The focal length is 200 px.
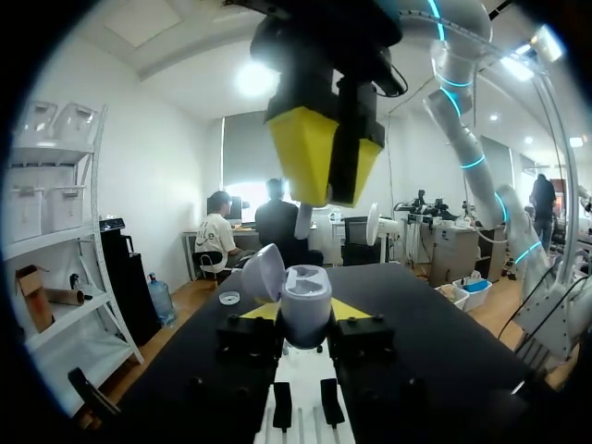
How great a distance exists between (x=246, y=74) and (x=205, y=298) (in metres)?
2.554

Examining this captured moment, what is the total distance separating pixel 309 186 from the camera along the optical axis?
0.250 feet

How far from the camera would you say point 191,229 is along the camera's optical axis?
2323mm

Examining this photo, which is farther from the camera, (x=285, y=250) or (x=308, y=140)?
(x=285, y=250)

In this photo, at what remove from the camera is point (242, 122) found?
2697 millimetres

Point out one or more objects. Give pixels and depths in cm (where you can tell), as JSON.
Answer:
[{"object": "case", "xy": [305, 300], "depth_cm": 8.0}, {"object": "small white earbud", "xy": [302, 221]}]

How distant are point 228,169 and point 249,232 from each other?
134.5 centimetres

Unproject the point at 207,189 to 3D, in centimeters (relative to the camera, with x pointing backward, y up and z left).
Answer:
(-283.8, 60.3, 157.0)

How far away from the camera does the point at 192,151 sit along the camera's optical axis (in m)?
2.366

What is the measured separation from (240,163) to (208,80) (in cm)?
139.8

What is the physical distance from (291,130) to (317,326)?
0.085 m

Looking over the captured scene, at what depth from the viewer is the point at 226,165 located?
2792 millimetres

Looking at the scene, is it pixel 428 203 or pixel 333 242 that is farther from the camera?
pixel 333 242

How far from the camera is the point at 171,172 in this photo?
195.1cm

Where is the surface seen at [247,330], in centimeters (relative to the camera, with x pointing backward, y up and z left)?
(-6.7, -4.1, 2.3)

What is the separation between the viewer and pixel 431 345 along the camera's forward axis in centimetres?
25.2

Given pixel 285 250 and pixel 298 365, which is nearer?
pixel 298 365

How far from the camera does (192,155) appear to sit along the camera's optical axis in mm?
2373
